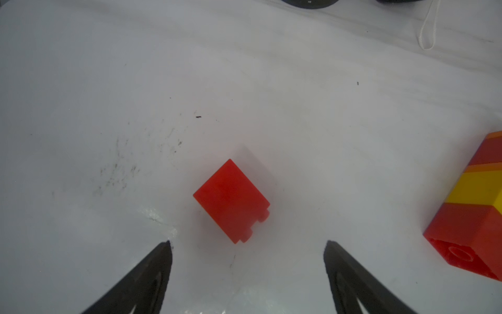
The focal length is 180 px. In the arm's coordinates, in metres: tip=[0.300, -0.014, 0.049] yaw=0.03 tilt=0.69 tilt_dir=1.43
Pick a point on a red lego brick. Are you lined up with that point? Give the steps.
Red lego brick: pixel (232, 201)
Spot straight below the gripper: (245, 244)
Gap right in the picture ≈ -0.009 m
Gap up in the picture ≈ 0.025 m
Picture right, in the arm's axes = (cos(yaw), sin(yaw)) = (cos(0.03), sin(0.03)) = (1.000, 0.030)
Picture up, in the arm's axes = (-sin(yaw), cos(yaw)) = (-0.030, 1.000)
Move = gap right * picture right + gap up * picture up = -0.009 * (1.000, 0.030) + 0.025 * (-0.030, 1.000) = (-0.010, 0.025) m
New position = tip + move = (0.300, -0.014) + (-0.010, 0.025) = (0.290, 0.011) m
Length of the move = sqrt((-0.010)^2 + 0.025^2) = 0.027 m
Lined up (within 0.02 m)? 0.027 >= 0.02, so no
